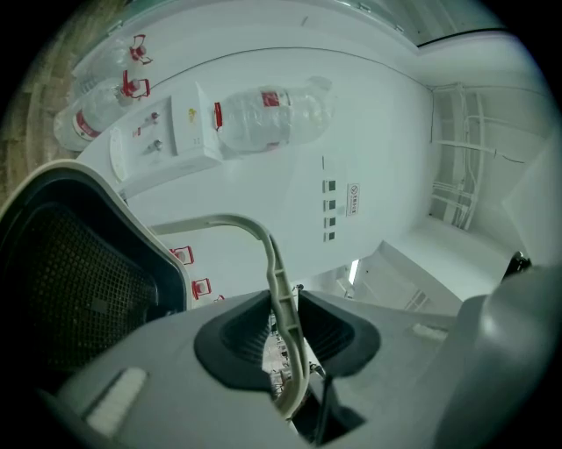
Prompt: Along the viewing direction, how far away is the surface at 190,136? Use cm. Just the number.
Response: 30.6

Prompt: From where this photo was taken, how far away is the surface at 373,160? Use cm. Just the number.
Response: 83.9

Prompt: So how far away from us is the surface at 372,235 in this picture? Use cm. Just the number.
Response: 117.2

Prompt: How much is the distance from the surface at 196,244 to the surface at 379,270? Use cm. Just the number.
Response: 200.2

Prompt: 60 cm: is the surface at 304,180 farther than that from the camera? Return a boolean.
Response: true

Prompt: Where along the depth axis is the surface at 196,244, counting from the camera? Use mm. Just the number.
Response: 755

